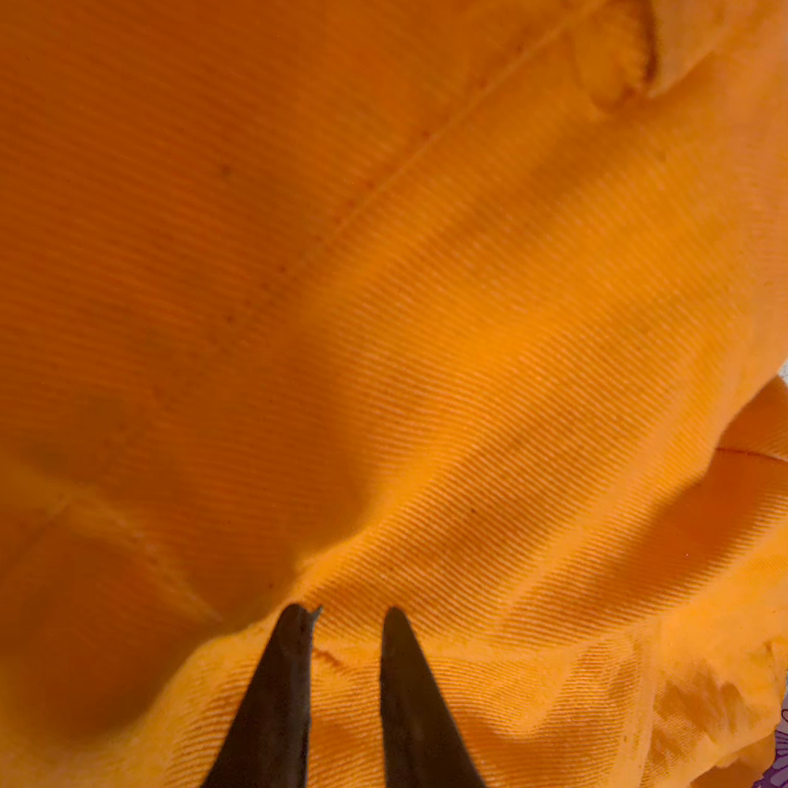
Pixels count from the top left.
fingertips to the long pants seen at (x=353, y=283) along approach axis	6 millimeters
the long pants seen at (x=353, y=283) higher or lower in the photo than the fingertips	higher
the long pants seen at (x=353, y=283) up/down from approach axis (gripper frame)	up by 61 millimeters
